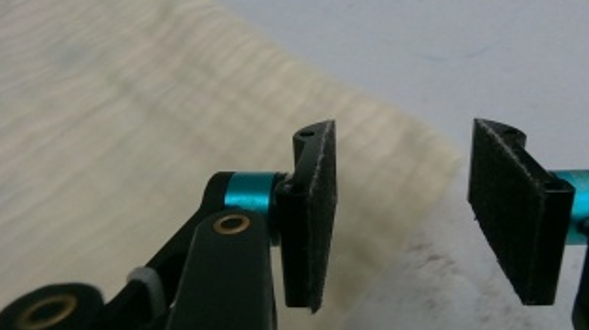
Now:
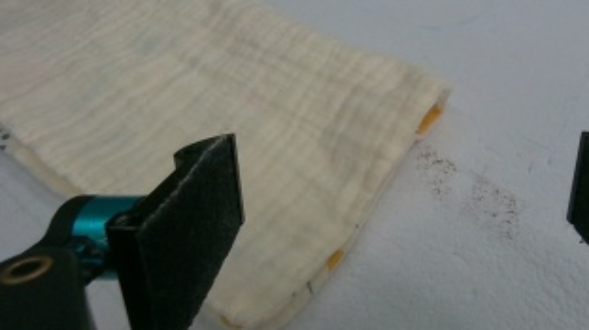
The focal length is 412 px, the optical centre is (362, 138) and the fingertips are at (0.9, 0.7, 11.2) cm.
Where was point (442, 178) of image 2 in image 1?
[438, 284]
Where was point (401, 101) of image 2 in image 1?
[402, 177]
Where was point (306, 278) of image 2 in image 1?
out of view
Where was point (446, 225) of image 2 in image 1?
out of view
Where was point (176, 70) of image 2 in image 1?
[101, 97]
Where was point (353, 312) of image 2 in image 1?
out of view
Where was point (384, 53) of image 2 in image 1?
[378, 97]
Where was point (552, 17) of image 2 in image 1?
[578, 56]
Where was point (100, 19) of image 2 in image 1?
[14, 12]
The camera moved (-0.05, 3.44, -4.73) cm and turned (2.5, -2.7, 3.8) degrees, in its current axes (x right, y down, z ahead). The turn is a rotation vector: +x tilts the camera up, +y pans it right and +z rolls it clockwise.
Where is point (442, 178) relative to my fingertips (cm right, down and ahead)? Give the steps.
Match in image 1: (438, 284)
Lens distortion: small
Without the rotation = (438, 284) rotated by (-2.5, 2.7, -3.8) degrees = (470, 300)
Parallax in y = 300 − 178 = 122 px
Pixels from centre = 300 − 138 = 162 px
Depth = (focal length × move down − pixels from centre × move ahead) ÷ parallax = (412 × 3.44 − 162 × (-4.73)) ÷ 122 = (1417.28 − (-766.26)) ÷ 122 = 2183.54 ÷ 122 = 17.9 cm
Right of the camera = (x − centre x) × depth ÷ focal length = (442 − 362) × 17.9 ÷ 412 = 3.5 cm
Down from the camera = (y − centre y) × depth ÷ focal length = (178 − 138) × 17.9 ÷ 412 = 1.7 cm
Offset = (right, down, depth) − fingertips = (3.5, 1.7, 17.9) − (0.9, 0.7, 11.2) = (2.6, 1.0, 6.7) cm
Between the fingers? no
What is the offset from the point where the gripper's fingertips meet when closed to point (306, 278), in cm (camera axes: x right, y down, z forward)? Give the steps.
Match in image 1: out of view, so can't triangulate
Depth ≈ 14.8 cm
Right of the camera = (x − centre x) × depth ÷ focal length = (306 − 362) × 14.8 ÷ 412 = -2.0 cm
Down from the camera = (y − centre y) × depth ÷ focal length = (278 − 138) × 14.8 ÷ 412 = 5.0 cm
Offset = (right, down, depth) − fingertips = (-2.0, 5.0, 14.8) − (0.9, 0.7, 11.2) = (-2.9, 4.3, 3.6) cm
Between the fingers? no
